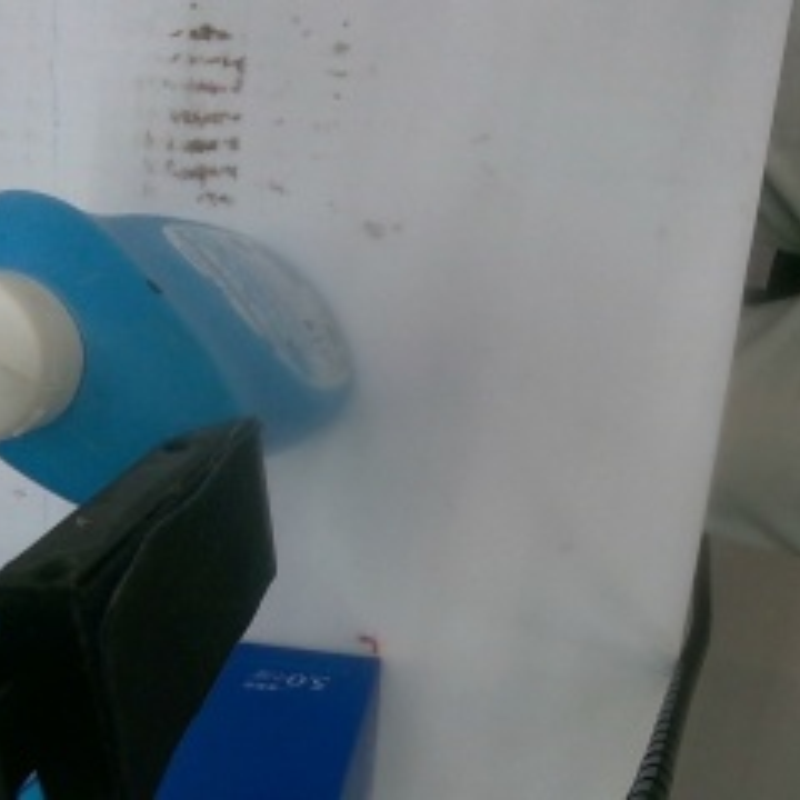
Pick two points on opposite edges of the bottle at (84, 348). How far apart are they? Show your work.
True size ≈ 6.2 cm
Edges: (58, 491), (108, 219)
Apparent size = √((108 − 58)² + (491 − 219)²) = 277 px
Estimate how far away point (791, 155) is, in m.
0.443
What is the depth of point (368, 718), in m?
0.301
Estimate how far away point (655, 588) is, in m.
0.332
